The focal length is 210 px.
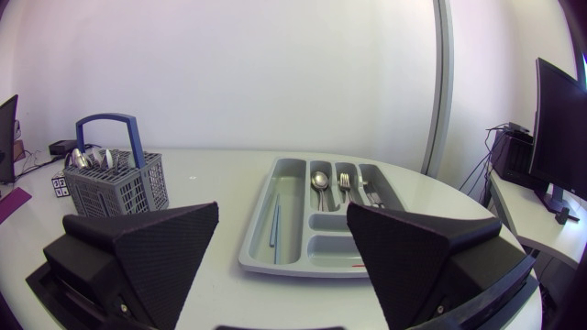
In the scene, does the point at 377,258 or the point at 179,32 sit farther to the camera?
the point at 179,32

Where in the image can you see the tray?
(259, 257)

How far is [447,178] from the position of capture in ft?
2.815

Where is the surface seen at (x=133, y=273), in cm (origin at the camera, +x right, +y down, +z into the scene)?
(-4.2, 3.3, 3.9)

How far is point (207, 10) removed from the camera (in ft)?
2.063

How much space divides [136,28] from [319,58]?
81.6cm

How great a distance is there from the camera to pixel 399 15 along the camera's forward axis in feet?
2.107

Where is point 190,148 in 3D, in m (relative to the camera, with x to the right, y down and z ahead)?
(-0.394, -0.027, 0.807)

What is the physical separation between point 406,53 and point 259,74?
62.9cm

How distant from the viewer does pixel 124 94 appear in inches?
28.09

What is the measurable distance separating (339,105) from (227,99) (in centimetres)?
43.0

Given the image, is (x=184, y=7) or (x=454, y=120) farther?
(x=454, y=120)

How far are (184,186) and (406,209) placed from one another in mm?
510

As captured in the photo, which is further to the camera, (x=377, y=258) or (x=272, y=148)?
(x=272, y=148)

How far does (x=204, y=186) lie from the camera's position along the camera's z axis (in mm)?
503

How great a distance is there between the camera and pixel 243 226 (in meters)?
0.364

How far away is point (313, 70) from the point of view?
0.729m

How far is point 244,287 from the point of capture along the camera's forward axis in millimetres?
235
